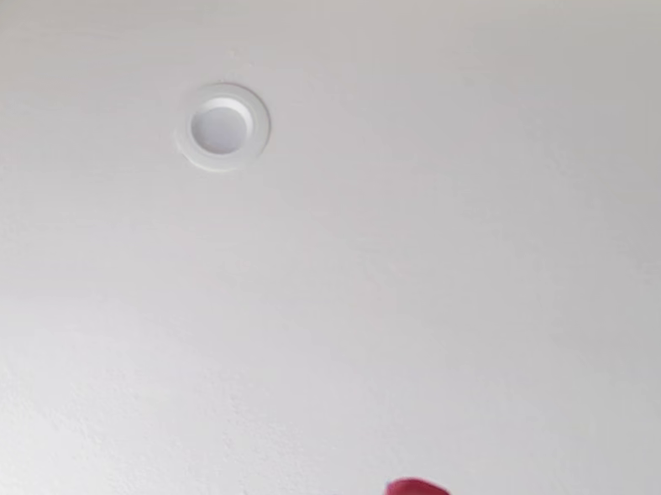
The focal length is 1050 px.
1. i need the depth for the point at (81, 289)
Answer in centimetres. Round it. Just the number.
110
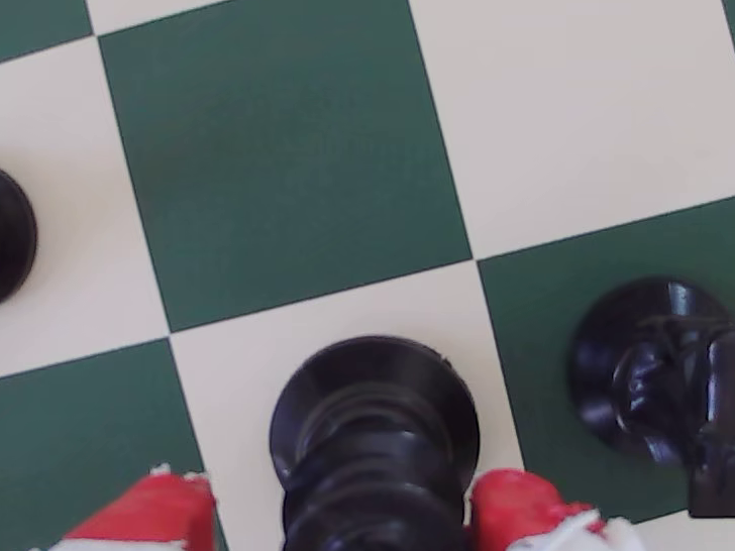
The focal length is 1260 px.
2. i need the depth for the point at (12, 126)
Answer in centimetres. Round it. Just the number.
15
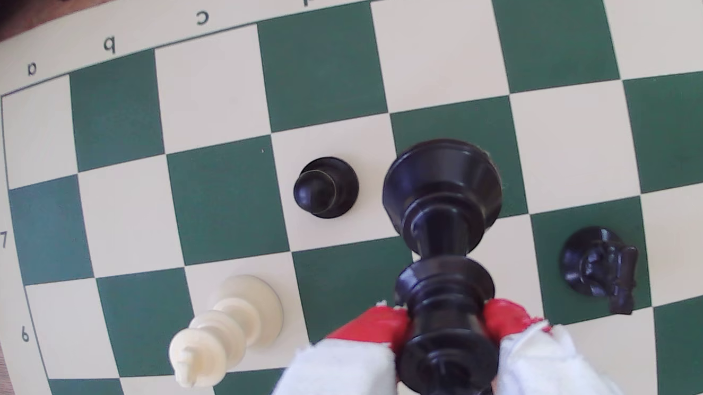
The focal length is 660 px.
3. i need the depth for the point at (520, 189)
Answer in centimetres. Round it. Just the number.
20
